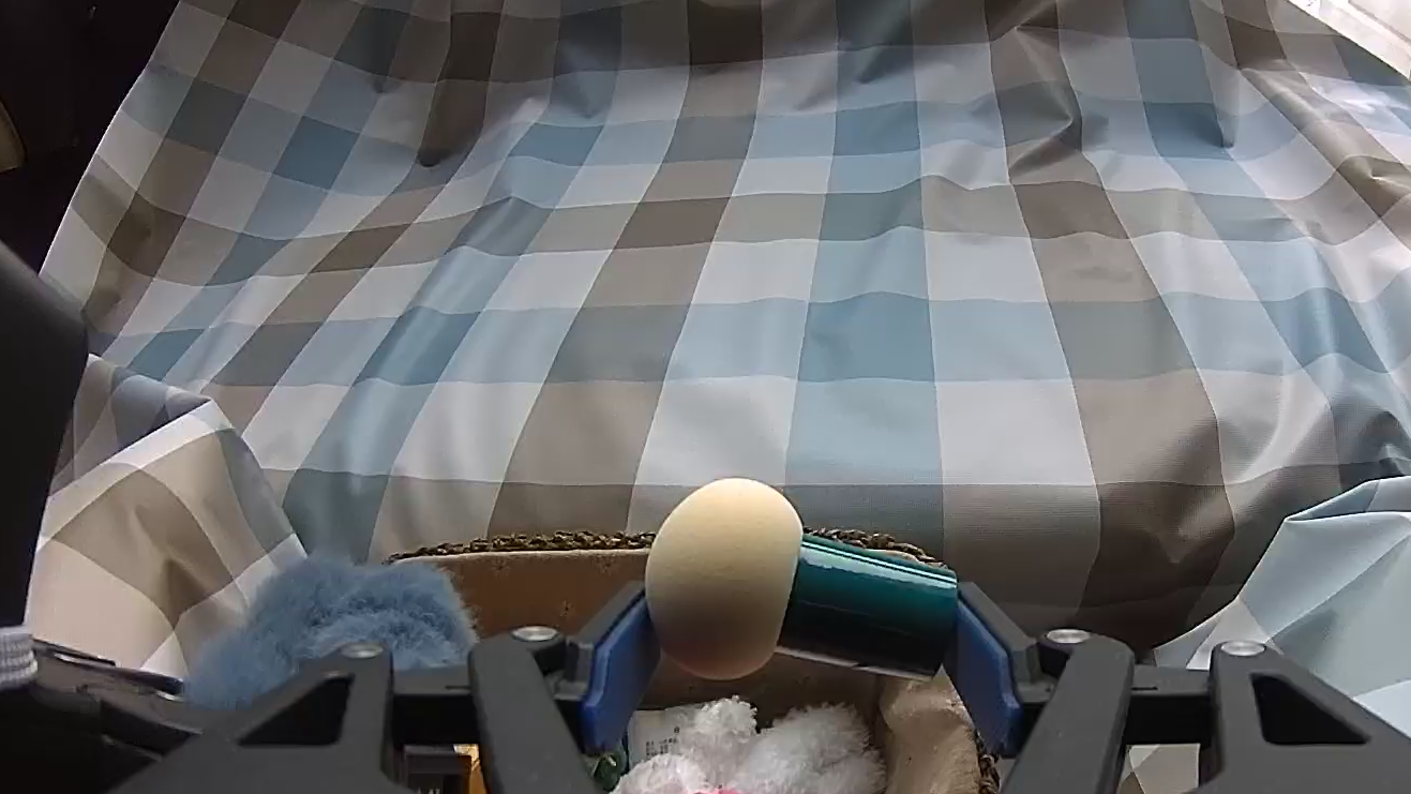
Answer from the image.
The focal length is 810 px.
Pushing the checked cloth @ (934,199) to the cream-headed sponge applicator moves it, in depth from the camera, closer
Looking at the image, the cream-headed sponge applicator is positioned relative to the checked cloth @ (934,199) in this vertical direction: down.
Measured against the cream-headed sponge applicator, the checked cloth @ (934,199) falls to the right in the image.
